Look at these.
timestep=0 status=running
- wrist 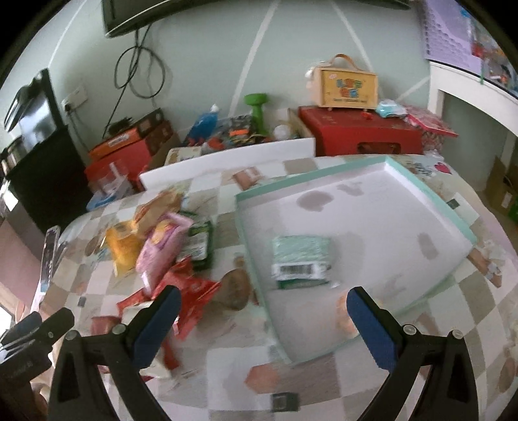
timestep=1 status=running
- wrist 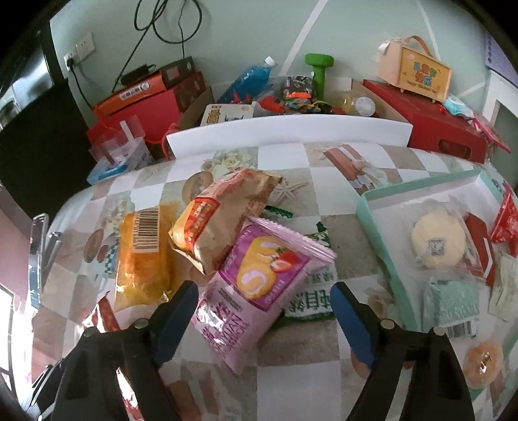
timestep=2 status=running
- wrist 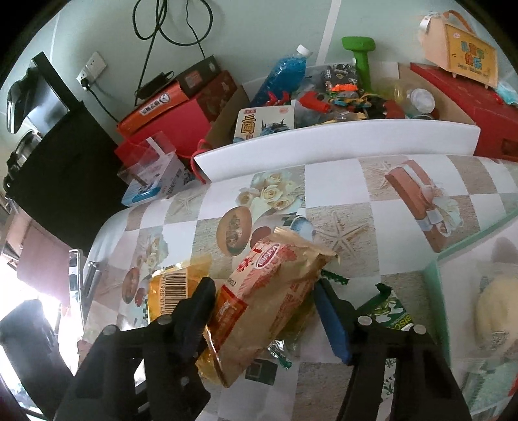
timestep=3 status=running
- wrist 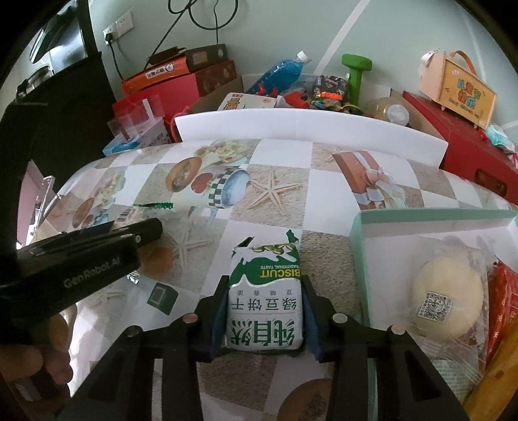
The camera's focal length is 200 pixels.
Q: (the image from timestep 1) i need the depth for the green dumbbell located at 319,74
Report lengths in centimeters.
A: Looks like 37.7 centimeters.
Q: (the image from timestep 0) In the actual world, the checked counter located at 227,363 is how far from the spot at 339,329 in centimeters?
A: Somewhere around 11.4 centimeters.
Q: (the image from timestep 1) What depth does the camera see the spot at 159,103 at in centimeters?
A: I'd estimate 31.4 centimeters.
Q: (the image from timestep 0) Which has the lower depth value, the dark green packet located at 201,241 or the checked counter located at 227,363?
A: The checked counter is the nearer one.
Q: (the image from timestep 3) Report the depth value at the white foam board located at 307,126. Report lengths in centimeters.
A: Looks like 22.1 centimeters.
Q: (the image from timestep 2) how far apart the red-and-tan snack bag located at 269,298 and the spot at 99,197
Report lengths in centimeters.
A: Somewhere around 51.5 centimeters.
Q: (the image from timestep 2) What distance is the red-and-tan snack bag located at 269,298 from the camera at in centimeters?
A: Its depth is about 9.9 centimeters.
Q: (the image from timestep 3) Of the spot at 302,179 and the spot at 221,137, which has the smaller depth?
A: The spot at 302,179.
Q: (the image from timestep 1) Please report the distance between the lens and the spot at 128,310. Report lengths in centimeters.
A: Around 15.1 centimeters.
